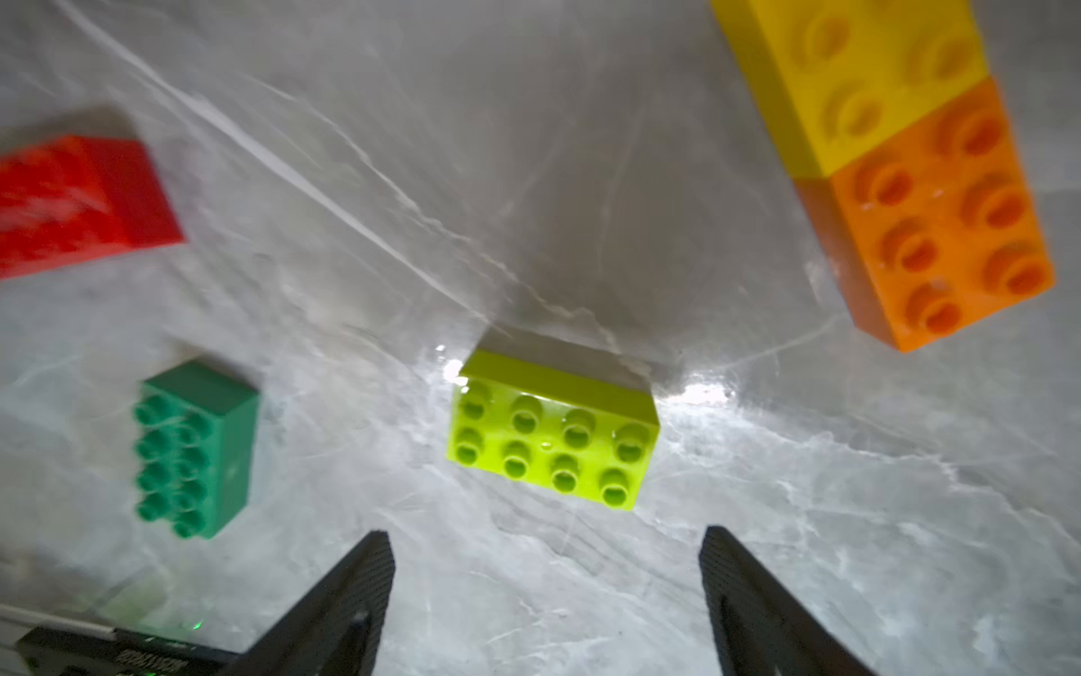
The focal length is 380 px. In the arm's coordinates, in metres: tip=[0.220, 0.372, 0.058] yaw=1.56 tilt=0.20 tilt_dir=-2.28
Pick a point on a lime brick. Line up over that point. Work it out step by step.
Lime brick: pixel (549, 428)
Spot straight below the gripper: (552, 480)
Error right in the picture ≈ -0.001 m
Error up in the picture ≈ 0.017 m
Picture right, in the arm's axes = (cos(yaw), sin(yaw)) = (cos(1.56), sin(1.56)) = (0.011, 1.000)
Picture up, in the arm's axes = (-sin(yaw), cos(yaw)) = (-1.000, 0.011)
Move = error right × picture right + error up × picture up = -0.001 × (0.011, 1.000) + 0.017 × (-1.000, 0.011) = (-0.017, -0.001) m
Target = tip + move = (0.220, 0.372) + (-0.017, -0.001) = (0.203, 0.371) m
Length of the move = √((-0.017)² + (-0.001)²) = 0.017 m
Lined up already (within 0.02 m)? 0.017 < 0.02, so yes
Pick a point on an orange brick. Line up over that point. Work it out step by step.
Orange brick: pixel (925, 221)
Spot straight below the gripper: (552, 480)
Error right in the picture ≈ 0.083 m
Error up in the picture ≈ 0.075 m
Picture right, in the arm's axes = (cos(yaw), sin(yaw)) = (cos(1.56), sin(1.56)) = (0.011, 1.000)
Picture up, in the arm's axes = (-sin(yaw), cos(yaw)) = (-1.000, 0.011)
Move = error right × picture right + error up × picture up = 0.083 × (0.011, 1.000) + 0.075 × (-1.000, 0.011) = (-0.074, 0.084) m
Target = tip + move = (0.220, 0.372) + (-0.074, 0.084) = (0.146, 0.456) m
Length of the move = √((-0.074)² + 0.084²) = 0.112 m
Lined up already (within 0.02 m)? 0.112 ≥ 0.02, so no
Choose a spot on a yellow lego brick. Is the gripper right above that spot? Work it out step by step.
Yellow lego brick: pixel (850, 66)
Spot straight below the gripper: (552, 480)
Error right in the picture ≈ 0.060 m
Error up in the picture ≈ 0.103 m
Picture right, in the arm's axes = (cos(yaw), sin(yaw)) = (cos(1.56), sin(1.56)) = (0.011, 1.000)
Picture up, in the arm's axes = (-sin(yaw), cos(yaw)) = (-1.000, 0.011)
Move = error right × picture right + error up × picture up = 0.060 × (0.011, 1.000) + 0.103 × (-1.000, 0.011) = (-0.102, 0.061) m
Target = tip + move = (0.220, 0.372) + (-0.102, 0.061) = (0.118, 0.433) m
Length of the move = √((-0.102)² + 0.061²) = 0.119 m
Lined up (within 0.02 m)? 0.119 ≥ 0.02, so no
